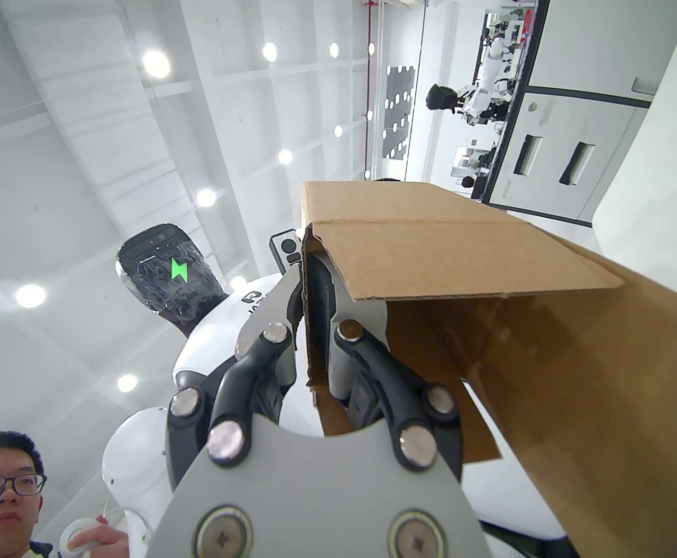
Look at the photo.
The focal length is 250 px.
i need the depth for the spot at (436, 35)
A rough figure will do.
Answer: I'd estimate 209 in.
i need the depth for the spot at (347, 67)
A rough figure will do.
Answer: I'd estimate 210 in.
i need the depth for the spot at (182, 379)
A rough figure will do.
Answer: I'd estimate 16 in.
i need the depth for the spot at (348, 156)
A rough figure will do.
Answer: I'd estimate 249 in.
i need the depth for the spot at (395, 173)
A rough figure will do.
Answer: I'd estimate 290 in.
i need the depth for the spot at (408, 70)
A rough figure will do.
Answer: I'd estimate 232 in.
